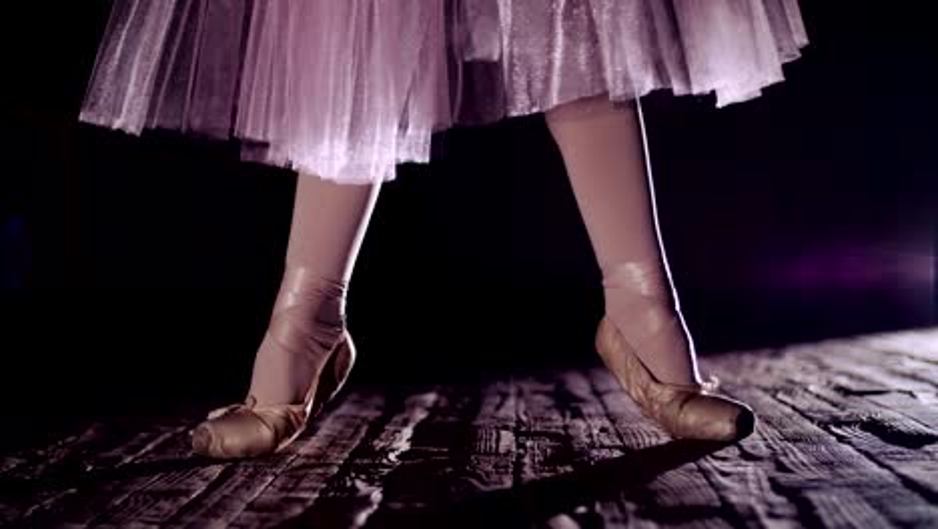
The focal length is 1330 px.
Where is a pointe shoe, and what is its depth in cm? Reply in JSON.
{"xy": [273, 417], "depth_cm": 138.9}
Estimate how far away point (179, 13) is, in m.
1.457
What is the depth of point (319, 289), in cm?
146.5
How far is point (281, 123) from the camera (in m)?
1.384
